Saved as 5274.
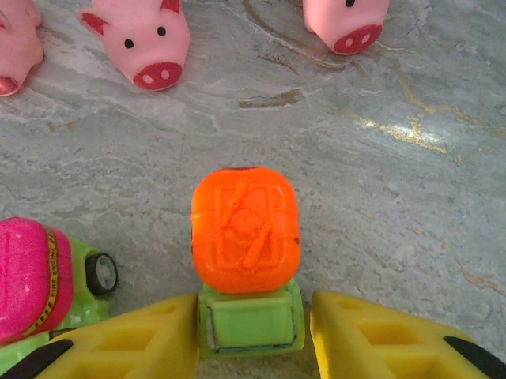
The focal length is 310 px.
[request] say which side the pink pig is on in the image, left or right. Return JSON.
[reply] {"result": "right"}
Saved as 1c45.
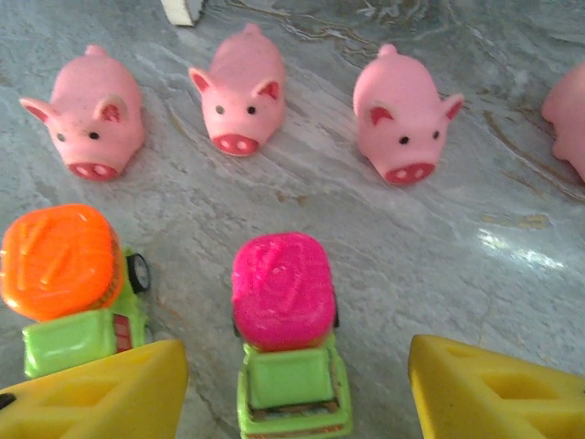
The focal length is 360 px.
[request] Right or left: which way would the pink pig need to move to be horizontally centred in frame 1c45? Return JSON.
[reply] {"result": "left"}
